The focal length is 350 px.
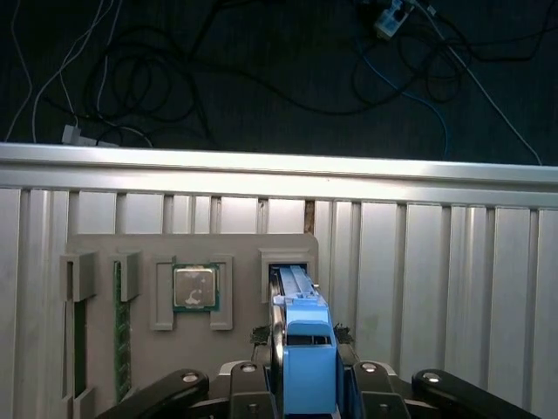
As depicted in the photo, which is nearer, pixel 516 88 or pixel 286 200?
pixel 286 200

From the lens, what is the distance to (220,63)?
3.621 feet

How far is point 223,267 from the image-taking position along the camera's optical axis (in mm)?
275

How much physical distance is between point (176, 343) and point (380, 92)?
1.059 metres

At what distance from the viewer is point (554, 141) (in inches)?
44.72

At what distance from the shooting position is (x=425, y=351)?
297 mm

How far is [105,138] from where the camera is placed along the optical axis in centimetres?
111.4

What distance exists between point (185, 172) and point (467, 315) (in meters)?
0.273

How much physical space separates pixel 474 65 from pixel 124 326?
1283 mm

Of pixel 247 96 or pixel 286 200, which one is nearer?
pixel 286 200

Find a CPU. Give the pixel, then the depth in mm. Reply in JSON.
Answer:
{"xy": [194, 287], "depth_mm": 270}

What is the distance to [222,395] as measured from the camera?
102mm

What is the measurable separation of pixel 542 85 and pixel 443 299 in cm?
121.9

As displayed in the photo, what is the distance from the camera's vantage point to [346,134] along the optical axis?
1118mm

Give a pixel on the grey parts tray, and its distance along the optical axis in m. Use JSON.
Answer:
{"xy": [235, 248], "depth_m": 0.284}

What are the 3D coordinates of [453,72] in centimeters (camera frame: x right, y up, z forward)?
(57.4, 46.5, 112.1)

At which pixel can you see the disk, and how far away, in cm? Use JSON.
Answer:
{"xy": [295, 284], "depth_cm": 18.9}

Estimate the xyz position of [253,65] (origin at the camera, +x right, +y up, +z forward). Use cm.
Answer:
(-8.2, 47.4, 110.4)

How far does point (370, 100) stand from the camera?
1.117 metres

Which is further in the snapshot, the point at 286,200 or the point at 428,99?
the point at 428,99
